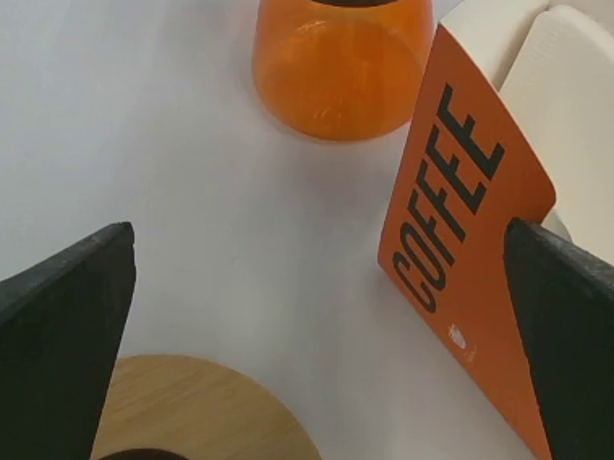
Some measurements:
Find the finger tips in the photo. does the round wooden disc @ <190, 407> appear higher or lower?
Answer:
lower
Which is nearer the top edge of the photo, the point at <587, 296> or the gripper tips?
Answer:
the gripper tips
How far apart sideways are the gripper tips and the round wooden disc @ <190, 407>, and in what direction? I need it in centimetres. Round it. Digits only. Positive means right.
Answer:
-4
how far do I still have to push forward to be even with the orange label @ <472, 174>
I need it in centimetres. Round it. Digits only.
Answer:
2
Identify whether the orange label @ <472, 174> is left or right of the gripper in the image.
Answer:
right
